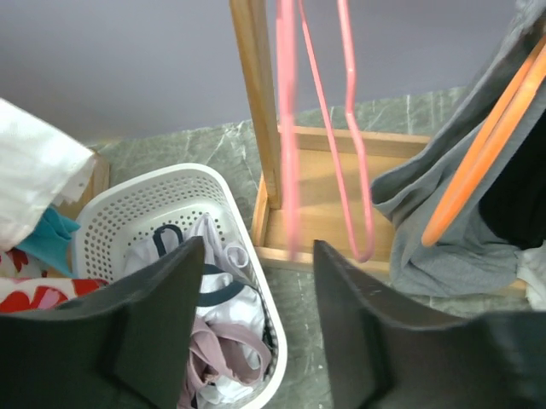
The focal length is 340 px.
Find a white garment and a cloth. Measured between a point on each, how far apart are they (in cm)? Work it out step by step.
White garment: pixel (46, 168), depth ≈ 22.9 cm
Cloth: pixel (48, 243), depth ≈ 42.1 cm
Offset across the image ≈ 14.8 cm
Depth offset = 42.1 - 22.9 = 19.2 cm
Straight-line distance = sqrt(offset across the image^2 + depth offset^2) = sqrt(14.8^2 + 19.2^2) = 24.2 cm
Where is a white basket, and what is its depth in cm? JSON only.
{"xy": [173, 195], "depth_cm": 55.3}
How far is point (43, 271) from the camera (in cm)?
40.8
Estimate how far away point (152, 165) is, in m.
0.627
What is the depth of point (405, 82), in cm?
62.6
